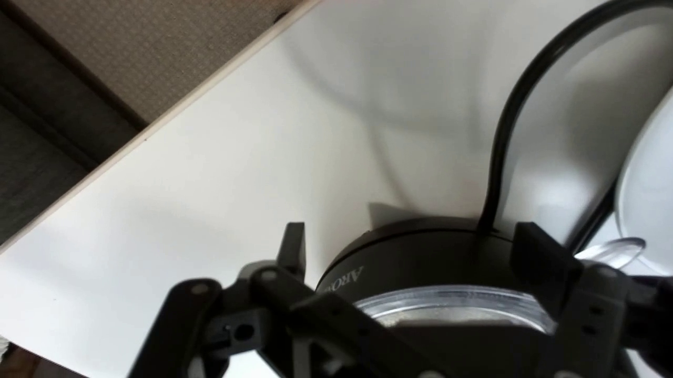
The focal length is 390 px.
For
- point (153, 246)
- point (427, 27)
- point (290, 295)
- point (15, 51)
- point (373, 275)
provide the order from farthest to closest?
point (15, 51), point (153, 246), point (373, 275), point (427, 27), point (290, 295)

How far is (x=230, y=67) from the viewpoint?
165mm

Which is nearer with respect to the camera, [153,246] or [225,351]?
[225,351]

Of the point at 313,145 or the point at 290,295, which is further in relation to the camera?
the point at 313,145

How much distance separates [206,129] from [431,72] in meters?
0.107

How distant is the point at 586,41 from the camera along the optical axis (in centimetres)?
14.9

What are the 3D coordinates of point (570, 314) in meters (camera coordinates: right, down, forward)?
(0.054, 0.029, 0.090)

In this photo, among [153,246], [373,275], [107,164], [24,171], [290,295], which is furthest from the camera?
[24,171]

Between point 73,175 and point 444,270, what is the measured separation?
0.878 metres

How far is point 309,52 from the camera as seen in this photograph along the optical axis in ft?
0.521

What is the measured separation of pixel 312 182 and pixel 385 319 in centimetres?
7.8

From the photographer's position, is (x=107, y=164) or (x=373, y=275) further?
(x=107, y=164)

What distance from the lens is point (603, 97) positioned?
0.162m

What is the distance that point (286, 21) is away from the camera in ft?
0.499

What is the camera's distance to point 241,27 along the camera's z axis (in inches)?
35.61

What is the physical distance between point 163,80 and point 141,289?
87.9cm

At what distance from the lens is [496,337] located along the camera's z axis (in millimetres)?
91

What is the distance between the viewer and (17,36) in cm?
86.8

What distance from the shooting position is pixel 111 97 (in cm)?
102.4

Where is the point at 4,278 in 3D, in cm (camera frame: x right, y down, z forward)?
(-24.1, 6.3, 27.9)

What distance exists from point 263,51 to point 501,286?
139 millimetres

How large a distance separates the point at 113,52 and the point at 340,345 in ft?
3.687

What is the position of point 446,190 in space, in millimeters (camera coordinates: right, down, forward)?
(56, 0, 200)
